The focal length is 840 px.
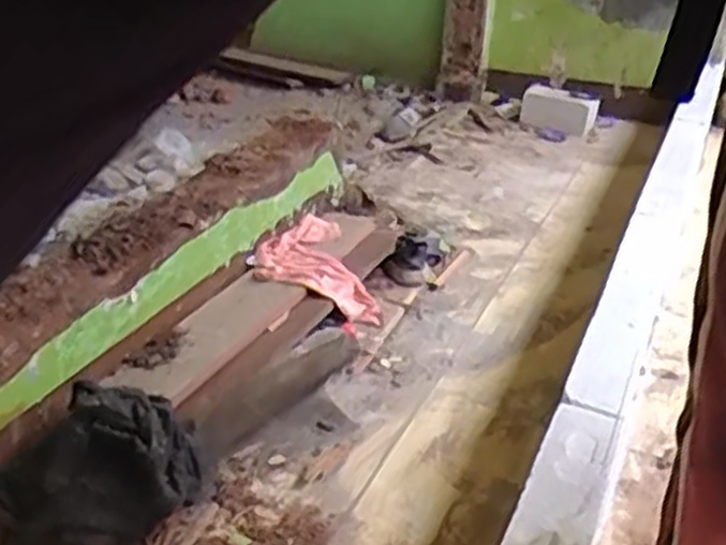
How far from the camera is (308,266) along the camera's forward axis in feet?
5.151

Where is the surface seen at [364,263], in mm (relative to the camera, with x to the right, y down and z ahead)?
(2, -18, 1681)

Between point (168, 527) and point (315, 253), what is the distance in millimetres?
696

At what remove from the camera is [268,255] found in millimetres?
1594

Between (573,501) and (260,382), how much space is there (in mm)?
543

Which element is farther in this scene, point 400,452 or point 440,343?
point 440,343

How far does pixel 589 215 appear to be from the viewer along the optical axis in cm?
203.3

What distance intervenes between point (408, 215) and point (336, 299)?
0.564 m

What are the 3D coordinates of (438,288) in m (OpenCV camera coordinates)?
(0.149, 0.031, 1.696)

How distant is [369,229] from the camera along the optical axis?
1.808 meters

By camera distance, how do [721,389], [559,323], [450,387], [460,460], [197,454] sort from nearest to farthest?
1. [721,389]
2. [197,454]
3. [460,460]
4. [450,387]
5. [559,323]

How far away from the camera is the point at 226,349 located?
51.79 inches

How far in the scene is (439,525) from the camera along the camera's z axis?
3.625 feet

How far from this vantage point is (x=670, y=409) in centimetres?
138.6

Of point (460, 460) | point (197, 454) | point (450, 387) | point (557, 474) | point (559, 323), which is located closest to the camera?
point (557, 474)

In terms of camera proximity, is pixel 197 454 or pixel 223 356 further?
pixel 223 356

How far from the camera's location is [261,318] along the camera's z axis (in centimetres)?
141.8

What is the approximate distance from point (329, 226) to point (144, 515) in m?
0.865

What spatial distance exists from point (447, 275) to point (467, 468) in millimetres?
601

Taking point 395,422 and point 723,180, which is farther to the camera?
point 395,422

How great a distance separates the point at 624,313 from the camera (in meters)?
1.205

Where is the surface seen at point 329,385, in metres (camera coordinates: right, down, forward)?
(-0.054, 0.184, 1.369)

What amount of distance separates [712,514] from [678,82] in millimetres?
313
